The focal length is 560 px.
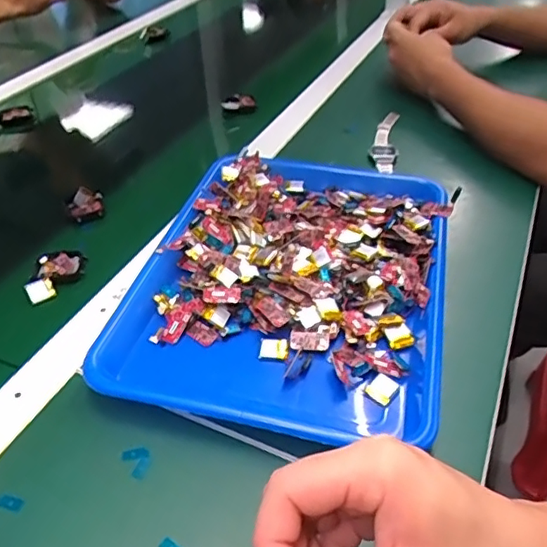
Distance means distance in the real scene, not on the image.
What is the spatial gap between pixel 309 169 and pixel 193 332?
9.27 inches

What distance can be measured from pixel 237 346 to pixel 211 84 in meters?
1.07

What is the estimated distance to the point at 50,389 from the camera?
0.41 meters

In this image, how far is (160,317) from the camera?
0.46 meters

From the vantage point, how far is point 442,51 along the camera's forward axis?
727 millimetres

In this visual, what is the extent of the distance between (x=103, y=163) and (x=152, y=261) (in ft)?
3.18

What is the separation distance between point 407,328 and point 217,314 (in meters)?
0.15

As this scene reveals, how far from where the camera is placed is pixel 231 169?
0.58 meters

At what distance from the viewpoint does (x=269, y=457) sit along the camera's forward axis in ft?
1.23

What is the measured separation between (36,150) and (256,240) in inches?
38.78

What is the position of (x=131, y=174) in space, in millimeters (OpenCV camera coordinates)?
(-353, -248, 1384)

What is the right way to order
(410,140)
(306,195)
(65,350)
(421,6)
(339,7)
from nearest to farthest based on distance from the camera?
(65,350) < (306,195) < (410,140) < (421,6) < (339,7)

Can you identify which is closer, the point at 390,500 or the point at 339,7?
the point at 390,500

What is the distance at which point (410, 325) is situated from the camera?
0.45 m

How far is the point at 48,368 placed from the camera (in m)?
0.42

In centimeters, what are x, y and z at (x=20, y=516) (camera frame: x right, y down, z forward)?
(-15.6, 15.0, 34.2)

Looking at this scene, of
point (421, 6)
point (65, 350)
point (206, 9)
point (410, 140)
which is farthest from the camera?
point (206, 9)

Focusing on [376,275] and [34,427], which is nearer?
[34,427]

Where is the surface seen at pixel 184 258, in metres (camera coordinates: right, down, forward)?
(-0.079, -0.013, 0.495)

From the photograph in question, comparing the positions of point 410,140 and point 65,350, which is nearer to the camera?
point 65,350

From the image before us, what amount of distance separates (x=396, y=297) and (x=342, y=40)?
186.5 centimetres

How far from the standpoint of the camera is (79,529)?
33.8cm

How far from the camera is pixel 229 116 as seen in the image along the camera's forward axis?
778mm
